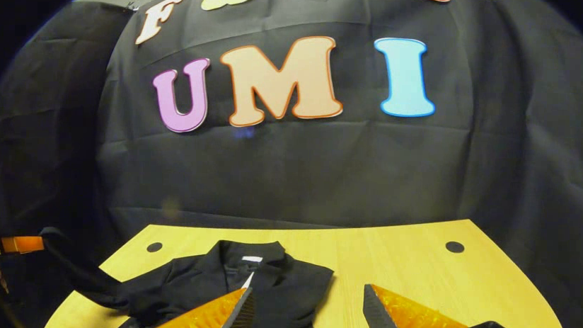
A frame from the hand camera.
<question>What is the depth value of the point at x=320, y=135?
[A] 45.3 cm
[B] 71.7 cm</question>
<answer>[B] 71.7 cm</answer>
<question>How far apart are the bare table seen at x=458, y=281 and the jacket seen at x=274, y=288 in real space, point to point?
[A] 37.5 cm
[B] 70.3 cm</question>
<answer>[A] 37.5 cm</answer>
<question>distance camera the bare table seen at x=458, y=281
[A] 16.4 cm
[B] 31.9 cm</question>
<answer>[B] 31.9 cm</answer>
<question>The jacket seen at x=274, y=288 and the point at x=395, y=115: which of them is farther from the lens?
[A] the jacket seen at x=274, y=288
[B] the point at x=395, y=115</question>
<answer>[B] the point at x=395, y=115</answer>
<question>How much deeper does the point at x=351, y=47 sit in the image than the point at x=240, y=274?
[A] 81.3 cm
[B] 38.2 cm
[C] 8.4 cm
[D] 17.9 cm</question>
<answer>[D] 17.9 cm</answer>
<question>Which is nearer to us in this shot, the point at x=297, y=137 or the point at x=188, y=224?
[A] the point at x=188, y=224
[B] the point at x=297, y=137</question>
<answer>[B] the point at x=297, y=137</answer>
